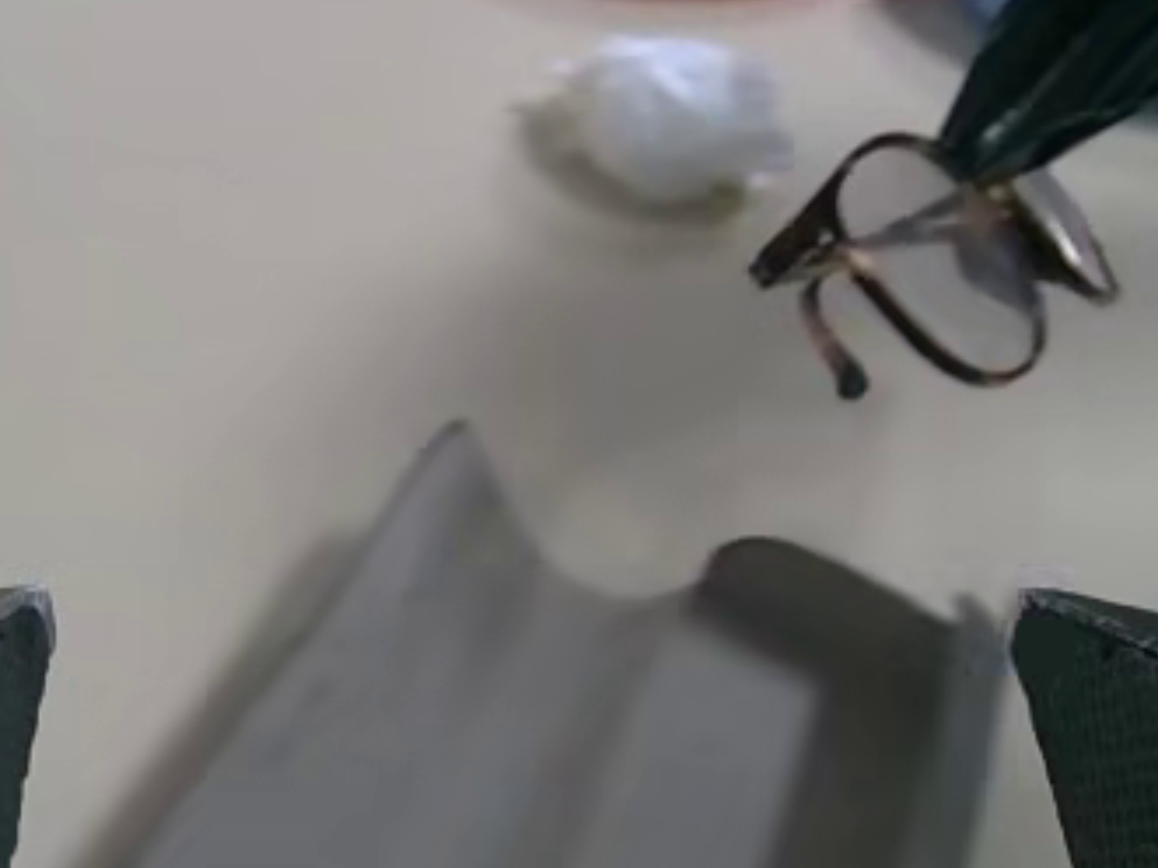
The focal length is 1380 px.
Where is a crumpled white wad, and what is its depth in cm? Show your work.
Position in the image: (673, 120)
Opposite edges: (657, 40), (657, 208)
Span in pixels = 208 - 40 = 168 px
Physical span ≈ 4.9 cm
Depth = focal length * physical span / span in pixels = 1380 * 4.9 / 168 = 40.3 cm
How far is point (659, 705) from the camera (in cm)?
26.1
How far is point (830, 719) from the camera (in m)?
0.259
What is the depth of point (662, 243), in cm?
37.4
